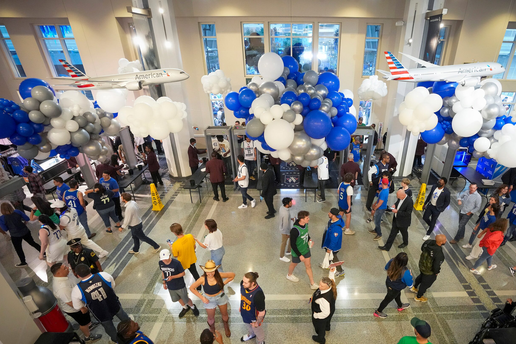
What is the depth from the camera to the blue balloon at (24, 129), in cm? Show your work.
Edge pixels: (16, 129), (34, 129)
Actual span across the line of sight ≈ 33.7 cm
Apparent span = 34 - 16 = 18 px
Focal length ≈ 280 px
Depth = focal length × actual span / apparent span = 280 × 33.7 / 18 = 524.2 cm
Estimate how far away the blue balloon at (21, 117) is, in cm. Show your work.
Edge pixels: (11, 116), (28, 116)
Actual span across the line of sight ≈ 31.4 cm
Apparent span = 28 - 11 = 17 px
Depth = focal length × actual span / apparent span = 280 × 31.4 / 17 = 517.2 cm
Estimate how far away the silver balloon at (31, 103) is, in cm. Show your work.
Edge pixels: (22, 103), (40, 103)
Actual span across the line of sight ≈ 33.4 cm
Apparent span = 40 - 22 = 18 px
Depth = focal length × actual span / apparent span = 280 × 33.4 / 18 = 519.6 cm
